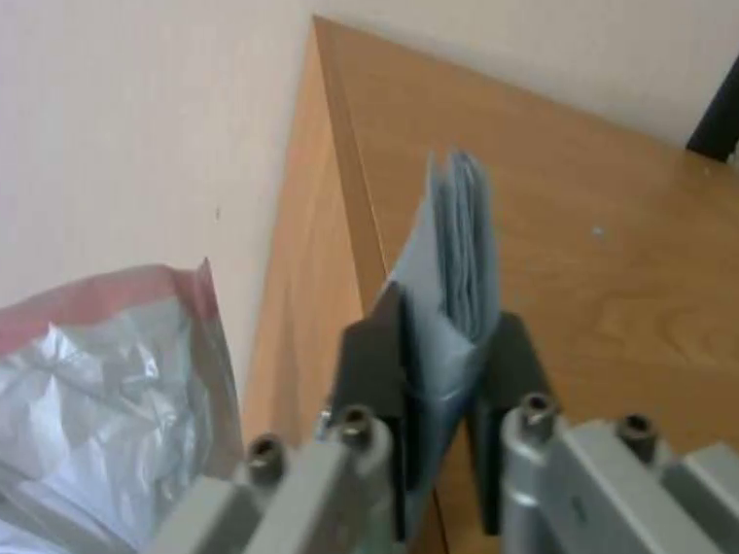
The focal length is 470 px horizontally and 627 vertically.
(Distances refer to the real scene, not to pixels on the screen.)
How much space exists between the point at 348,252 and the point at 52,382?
124 mm

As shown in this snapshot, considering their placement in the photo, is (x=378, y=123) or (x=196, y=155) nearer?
(x=378, y=123)

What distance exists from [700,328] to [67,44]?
43.8cm

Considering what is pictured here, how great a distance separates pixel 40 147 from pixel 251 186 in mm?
162

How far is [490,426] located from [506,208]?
194 mm

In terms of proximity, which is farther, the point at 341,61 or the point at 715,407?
the point at 341,61

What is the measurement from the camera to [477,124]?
336 millimetres

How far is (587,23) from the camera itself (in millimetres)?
418

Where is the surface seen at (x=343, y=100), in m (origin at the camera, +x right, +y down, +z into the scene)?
(-0.016, -0.082, 0.295)

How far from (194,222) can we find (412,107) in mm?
227

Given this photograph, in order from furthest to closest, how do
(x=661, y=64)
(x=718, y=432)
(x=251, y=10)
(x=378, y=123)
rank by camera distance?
(x=661, y=64) > (x=251, y=10) > (x=378, y=123) > (x=718, y=432)

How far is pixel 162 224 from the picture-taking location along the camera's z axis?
0.433 metres

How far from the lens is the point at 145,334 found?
0.214 m

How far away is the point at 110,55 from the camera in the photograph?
0.359 meters

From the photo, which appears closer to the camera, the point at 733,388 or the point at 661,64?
the point at 733,388

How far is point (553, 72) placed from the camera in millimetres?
434

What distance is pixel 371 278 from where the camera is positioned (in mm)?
196

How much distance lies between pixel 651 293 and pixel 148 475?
0.260 metres

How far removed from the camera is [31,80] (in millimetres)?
358

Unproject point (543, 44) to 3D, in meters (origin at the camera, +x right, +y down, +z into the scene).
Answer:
(0.157, -0.158, 0.419)

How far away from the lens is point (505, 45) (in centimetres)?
41.3

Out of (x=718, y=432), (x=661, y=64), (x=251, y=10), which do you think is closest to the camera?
(x=718, y=432)

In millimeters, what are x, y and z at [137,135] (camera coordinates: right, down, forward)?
(-188, -86, 391)
